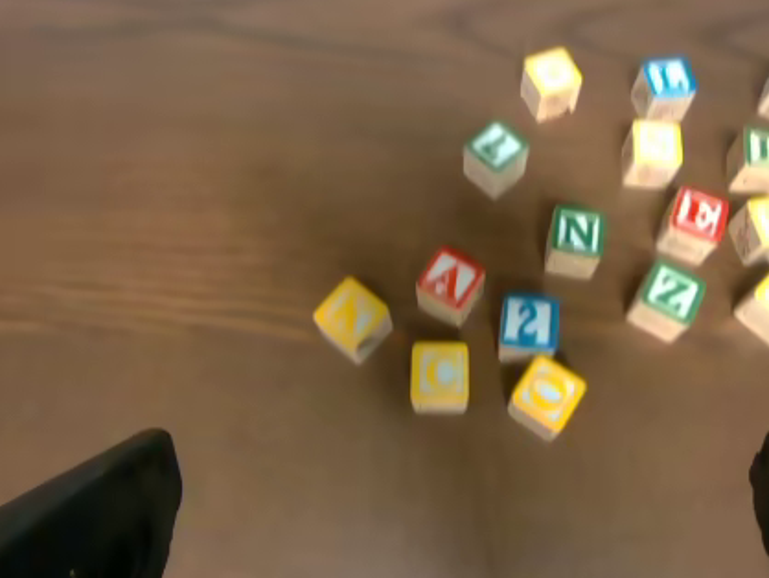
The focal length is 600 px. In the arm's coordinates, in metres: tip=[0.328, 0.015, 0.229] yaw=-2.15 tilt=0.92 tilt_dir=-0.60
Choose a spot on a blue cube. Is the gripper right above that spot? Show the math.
Blue cube: pixel (528, 324)
Going straight down, the gripper lands at: (444, 525)
Gap right in the image: about 0.044 m
Gap up in the image: about 0.098 m
Image right, in the arm's axes = (cos(yaw), sin(yaw)) = (cos(-2.15), sin(-2.15)) = (-0.547, -0.837)
Image up, in the arm's axes = (-sin(yaw), cos(yaw)) = (0.837, -0.547)
Move = gap right * image right + gap up * image up = 0.044 * (-0.547, -0.837) + 0.098 * (0.837, -0.547) = (0.058, -0.090) m
Target = tip + move = (0.328, 0.015) + (0.058, -0.090) = (0.386, -0.075) m
Length of the move = sqrt(0.058^2 + (-0.090)^2) = 0.107 m
Lined up (within 0.02 m)? 0.107 >= 0.02, so no
